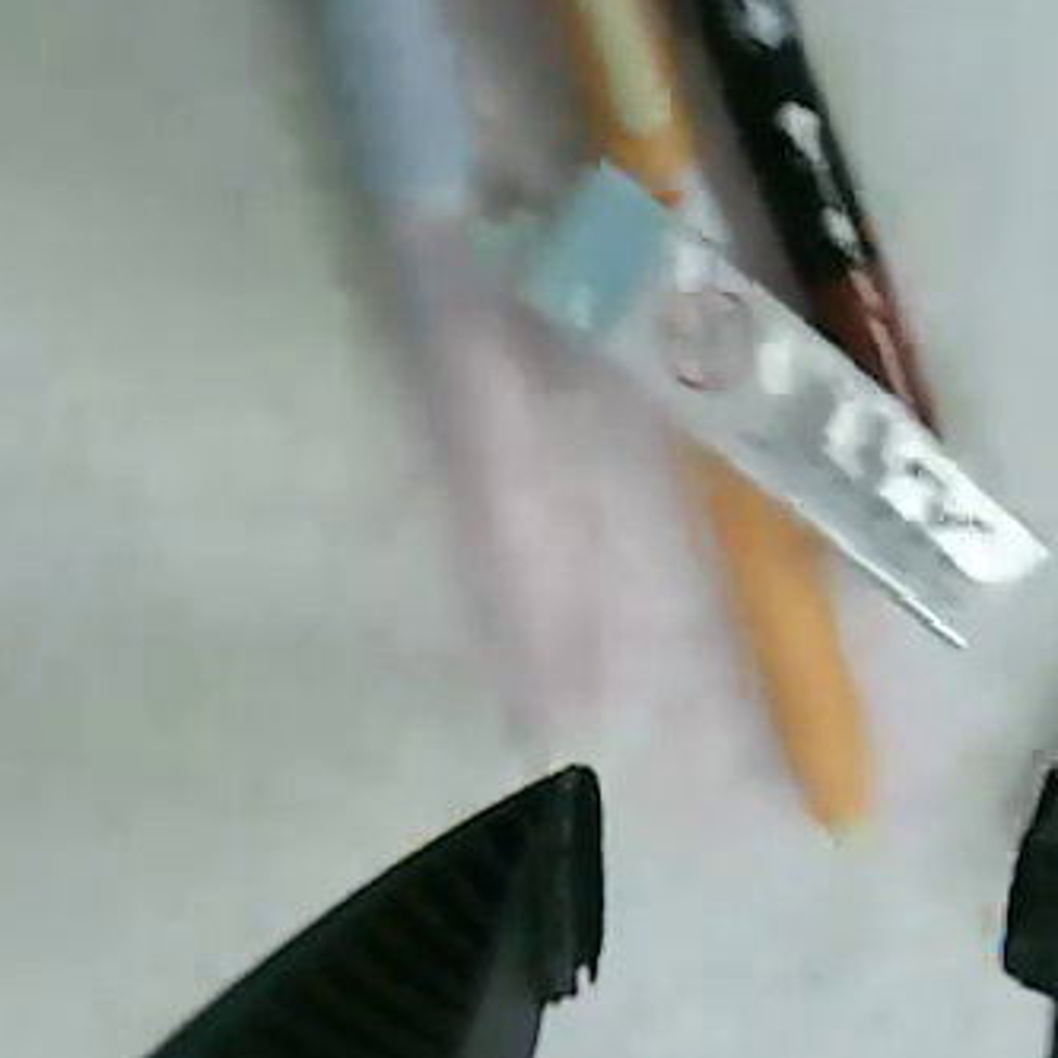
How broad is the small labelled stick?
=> 1.6 centimeters
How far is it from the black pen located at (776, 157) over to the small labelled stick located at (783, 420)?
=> 3.0 centimeters
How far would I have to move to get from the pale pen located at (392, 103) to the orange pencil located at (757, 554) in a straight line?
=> 6.4 centimeters
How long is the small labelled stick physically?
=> 6.2 centimeters
